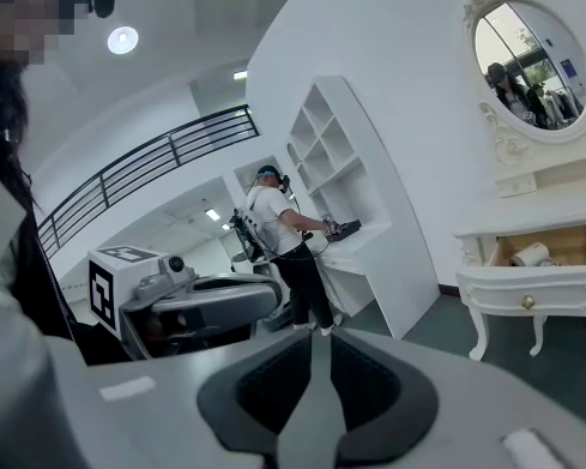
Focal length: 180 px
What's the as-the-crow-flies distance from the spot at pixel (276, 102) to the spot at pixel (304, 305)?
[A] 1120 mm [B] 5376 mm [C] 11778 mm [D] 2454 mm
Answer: D
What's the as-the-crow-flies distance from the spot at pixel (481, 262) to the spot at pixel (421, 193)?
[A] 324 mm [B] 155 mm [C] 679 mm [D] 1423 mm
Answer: C
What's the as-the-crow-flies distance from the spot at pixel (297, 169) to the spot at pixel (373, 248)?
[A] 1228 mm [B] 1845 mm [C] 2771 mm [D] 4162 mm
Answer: A
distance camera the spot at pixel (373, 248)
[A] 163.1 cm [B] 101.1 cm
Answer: B
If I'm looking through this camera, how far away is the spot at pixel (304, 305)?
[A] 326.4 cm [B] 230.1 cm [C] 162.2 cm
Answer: C
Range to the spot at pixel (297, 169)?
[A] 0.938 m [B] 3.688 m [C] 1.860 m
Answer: C
